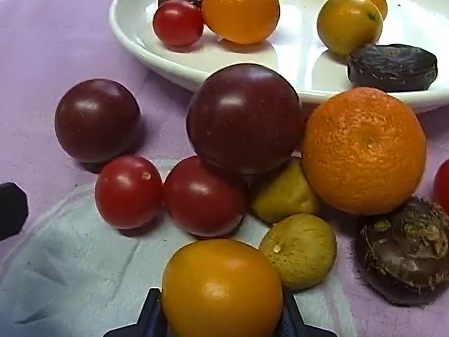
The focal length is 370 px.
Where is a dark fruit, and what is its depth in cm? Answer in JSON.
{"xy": [244, 119], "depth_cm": 11.1}
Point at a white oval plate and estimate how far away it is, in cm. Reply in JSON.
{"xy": [429, 15], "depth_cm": 22.6}
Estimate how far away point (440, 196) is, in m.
0.132
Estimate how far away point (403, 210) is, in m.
0.123
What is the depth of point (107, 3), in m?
0.289
